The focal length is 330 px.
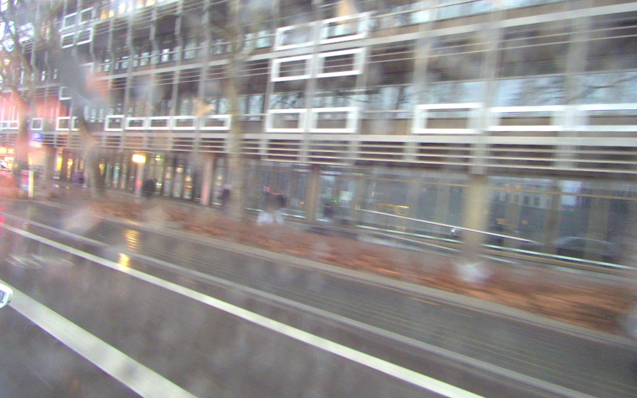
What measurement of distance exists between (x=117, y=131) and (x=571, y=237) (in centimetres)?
3187

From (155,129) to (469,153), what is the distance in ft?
61.0

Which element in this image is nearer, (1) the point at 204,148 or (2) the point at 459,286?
(2) the point at 459,286

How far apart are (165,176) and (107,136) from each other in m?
4.93

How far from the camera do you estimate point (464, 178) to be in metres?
13.7

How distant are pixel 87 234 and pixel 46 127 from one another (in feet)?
32.1

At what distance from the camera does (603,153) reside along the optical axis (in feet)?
33.0

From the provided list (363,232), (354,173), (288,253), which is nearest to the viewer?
(288,253)

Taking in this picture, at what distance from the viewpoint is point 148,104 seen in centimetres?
2394

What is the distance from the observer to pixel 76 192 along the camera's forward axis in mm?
17831

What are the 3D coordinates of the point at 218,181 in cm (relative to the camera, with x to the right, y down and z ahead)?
(-638, -156, 2055)

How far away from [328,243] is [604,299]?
6339 millimetres

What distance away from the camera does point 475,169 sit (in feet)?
41.5

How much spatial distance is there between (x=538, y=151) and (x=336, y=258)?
8.07 meters

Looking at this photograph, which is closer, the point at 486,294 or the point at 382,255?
the point at 486,294

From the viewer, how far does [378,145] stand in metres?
14.0

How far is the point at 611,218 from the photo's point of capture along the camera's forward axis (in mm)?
20791

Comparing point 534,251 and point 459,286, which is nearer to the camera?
point 459,286

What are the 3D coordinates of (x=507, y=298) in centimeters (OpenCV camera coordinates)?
(354, 166, 619)

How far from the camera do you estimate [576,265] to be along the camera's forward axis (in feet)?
37.2

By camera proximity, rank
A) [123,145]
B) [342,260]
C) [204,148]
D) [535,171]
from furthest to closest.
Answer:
[123,145], [204,148], [535,171], [342,260]

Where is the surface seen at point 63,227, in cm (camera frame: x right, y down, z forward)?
(-748, 55, 956)

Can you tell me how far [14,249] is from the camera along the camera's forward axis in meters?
14.4
